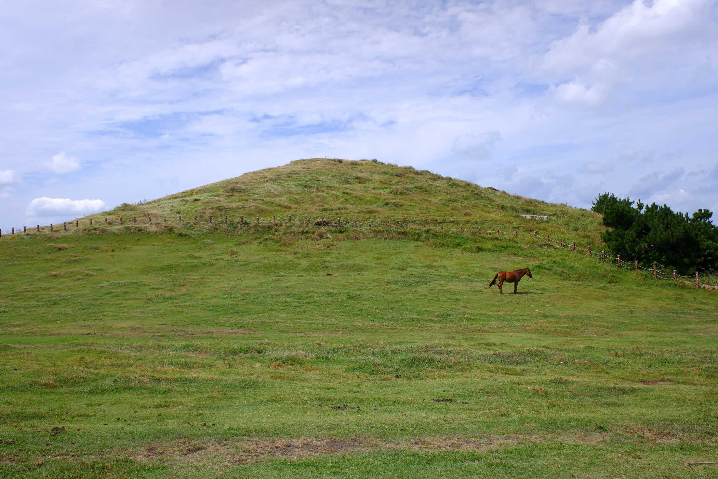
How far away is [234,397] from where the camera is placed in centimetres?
1173

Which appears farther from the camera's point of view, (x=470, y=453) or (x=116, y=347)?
(x=116, y=347)

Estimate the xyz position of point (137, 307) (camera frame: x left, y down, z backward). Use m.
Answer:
(11.94, 3.66, -27.17)

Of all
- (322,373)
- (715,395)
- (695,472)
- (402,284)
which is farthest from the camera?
(402,284)

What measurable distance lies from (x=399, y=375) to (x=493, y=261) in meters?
26.8

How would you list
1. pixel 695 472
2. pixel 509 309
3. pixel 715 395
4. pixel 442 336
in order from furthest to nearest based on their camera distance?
pixel 509 309 > pixel 442 336 > pixel 715 395 > pixel 695 472

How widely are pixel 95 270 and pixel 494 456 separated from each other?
35227 mm

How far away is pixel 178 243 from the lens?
4462 centimetres

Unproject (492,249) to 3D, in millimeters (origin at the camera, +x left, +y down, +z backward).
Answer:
(-11530, 839, -43344)

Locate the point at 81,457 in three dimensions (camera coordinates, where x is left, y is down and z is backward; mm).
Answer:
(4244, 3333, -7707)

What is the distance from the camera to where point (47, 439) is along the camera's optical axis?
842 cm

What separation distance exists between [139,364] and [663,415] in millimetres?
13002

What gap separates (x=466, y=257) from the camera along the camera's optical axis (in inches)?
1626

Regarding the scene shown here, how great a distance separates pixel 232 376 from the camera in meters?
13.6

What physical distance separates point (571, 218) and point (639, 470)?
178 ft

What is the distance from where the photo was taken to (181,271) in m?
36.9

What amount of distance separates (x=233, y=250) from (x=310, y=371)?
1148 inches

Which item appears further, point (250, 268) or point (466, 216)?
point (466, 216)

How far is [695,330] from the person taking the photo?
22156mm

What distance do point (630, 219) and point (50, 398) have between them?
1697 inches

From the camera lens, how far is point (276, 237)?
4625cm

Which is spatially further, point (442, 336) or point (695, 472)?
point (442, 336)

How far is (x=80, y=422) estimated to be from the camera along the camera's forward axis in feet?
31.0
